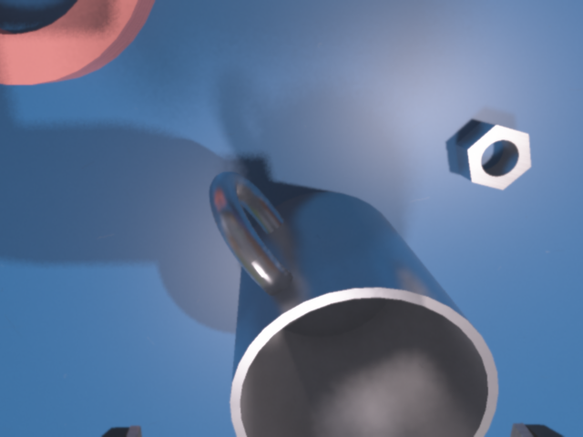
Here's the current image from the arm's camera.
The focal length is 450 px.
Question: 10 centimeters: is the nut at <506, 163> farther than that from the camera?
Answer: yep

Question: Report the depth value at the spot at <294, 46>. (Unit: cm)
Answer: The depth is 19.6 centimeters.

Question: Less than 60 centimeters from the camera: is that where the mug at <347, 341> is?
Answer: yep

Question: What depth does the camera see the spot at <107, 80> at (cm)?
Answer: Close to 19.5 centimeters.

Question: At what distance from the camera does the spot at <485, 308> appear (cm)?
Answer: 24.7 centimeters, roughly.

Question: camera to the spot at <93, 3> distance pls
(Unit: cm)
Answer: Close to 16.3 centimeters.

